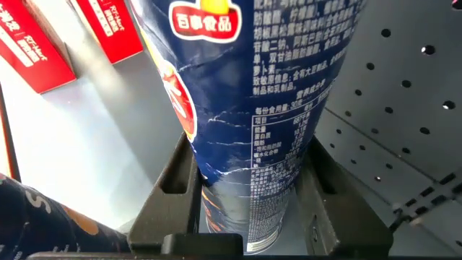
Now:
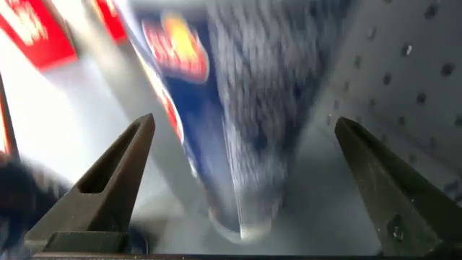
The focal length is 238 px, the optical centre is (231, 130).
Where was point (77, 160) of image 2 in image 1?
[73, 178]
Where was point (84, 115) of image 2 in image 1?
[80, 134]
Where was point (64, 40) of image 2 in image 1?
[63, 62]
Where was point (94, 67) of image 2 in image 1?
[92, 87]
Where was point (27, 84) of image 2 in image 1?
[27, 105]
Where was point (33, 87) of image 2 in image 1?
[33, 108]
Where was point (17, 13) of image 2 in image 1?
[19, 40]
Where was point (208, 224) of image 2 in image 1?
hidden
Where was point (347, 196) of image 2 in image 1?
hidden
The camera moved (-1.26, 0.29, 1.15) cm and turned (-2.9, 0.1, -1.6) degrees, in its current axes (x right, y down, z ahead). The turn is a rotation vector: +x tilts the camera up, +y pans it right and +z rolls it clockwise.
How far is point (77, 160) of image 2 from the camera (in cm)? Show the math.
Match in image 1: (73, 178)
Lens distortion: small
With the camera's turn undone = (73, 178) rotated by (2.9, -0.1, 1.6) degrees = (73, 161)
Parallax in x = 73 - 77 = -4 px, too small to triangulate
Depth by eye ≈ 27.3 cm
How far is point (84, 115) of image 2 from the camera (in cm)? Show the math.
Match in image 1: (80, 134)
Lens distortion: small
With the camera's turn undone = (80, 134) rotated by (2.9, -0.1, 1.6) degrees = (79, 118)
Parallax in x = 79 - 84 = -5 px, too small to triangulate
Depth by eye ≈ 31.6 cm
